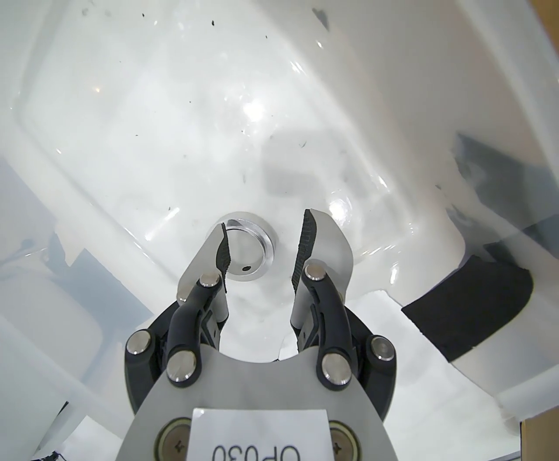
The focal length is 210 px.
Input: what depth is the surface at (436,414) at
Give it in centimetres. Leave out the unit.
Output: 19.2
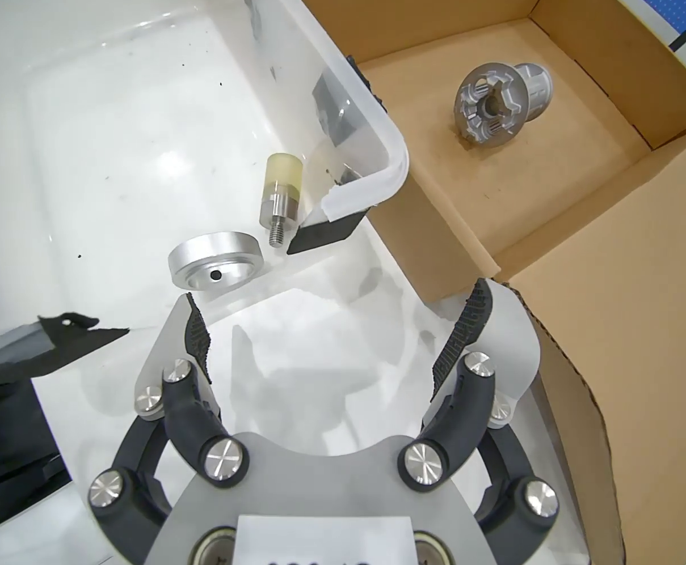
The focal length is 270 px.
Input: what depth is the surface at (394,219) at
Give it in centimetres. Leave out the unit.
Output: 16.7
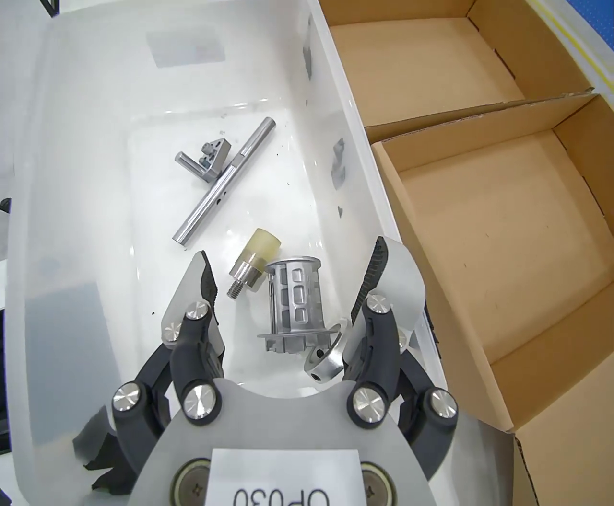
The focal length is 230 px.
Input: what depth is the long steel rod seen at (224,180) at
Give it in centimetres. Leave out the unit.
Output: 21.9
